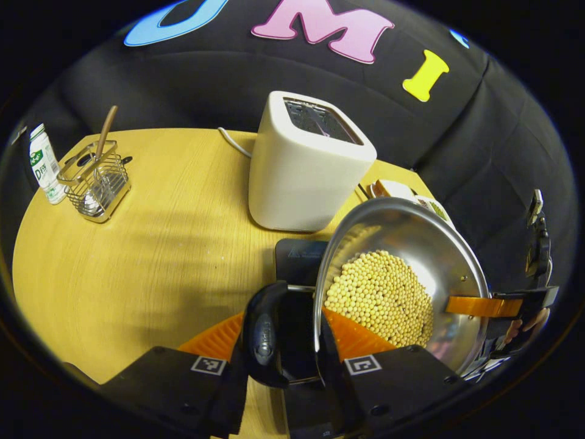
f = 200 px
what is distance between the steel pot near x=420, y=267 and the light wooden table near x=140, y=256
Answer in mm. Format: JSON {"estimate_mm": 390}
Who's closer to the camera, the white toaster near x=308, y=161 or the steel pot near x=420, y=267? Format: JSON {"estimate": "white toaster"}
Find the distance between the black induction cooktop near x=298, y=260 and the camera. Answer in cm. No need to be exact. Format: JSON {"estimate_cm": 21}
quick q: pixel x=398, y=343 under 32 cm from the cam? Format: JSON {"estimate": true}
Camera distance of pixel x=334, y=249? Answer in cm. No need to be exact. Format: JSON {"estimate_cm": 14}
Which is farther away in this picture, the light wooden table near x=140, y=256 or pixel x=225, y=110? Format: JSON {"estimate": "pixel x=225, y=110"}
